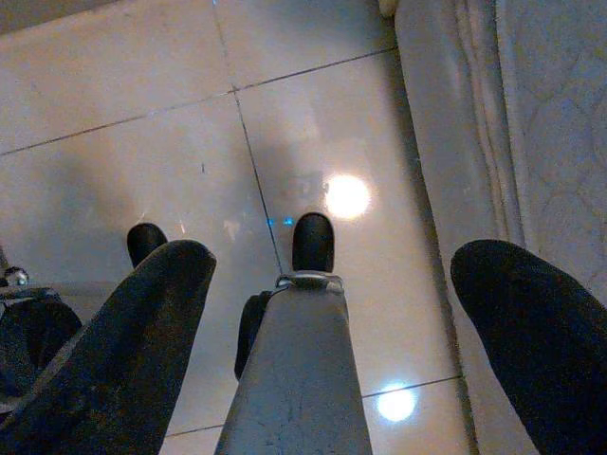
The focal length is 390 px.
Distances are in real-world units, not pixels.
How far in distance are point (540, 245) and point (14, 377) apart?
1.389 feet

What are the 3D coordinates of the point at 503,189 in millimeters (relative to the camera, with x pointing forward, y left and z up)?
(328, -171, 29)

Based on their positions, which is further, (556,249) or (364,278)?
(364,278)

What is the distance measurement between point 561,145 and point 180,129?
20.67 inches

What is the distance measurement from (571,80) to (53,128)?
2.287 feet

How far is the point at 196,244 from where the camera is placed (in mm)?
101

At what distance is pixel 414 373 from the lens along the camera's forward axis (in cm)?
66.4

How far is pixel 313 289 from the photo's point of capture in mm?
311

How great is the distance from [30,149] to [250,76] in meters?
0.386

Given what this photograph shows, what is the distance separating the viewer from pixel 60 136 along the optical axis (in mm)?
628

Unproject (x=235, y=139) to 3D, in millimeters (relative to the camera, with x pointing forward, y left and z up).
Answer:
(616, 109, 133)

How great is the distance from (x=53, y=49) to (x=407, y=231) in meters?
0.633

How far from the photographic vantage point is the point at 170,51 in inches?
23.58

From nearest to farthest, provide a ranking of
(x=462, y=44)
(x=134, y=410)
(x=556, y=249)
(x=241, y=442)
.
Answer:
1. (x=134, y=410)
2. (x=241, y=442)
3. (x=556, y=249)
4. (x=462, y=44)

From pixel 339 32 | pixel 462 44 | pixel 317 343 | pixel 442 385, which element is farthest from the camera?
pixel 442 385

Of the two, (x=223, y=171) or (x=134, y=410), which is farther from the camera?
(x=223, y=171)

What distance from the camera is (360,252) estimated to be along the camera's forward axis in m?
0.634

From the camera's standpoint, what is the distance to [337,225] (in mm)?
629

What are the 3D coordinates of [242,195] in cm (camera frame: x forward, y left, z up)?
(62.9, 10.0, 4.5)

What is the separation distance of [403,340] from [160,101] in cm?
56.2

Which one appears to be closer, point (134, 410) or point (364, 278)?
point (134, 410)

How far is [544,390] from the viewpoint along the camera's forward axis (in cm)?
7.1

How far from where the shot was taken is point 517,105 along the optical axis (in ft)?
0.944
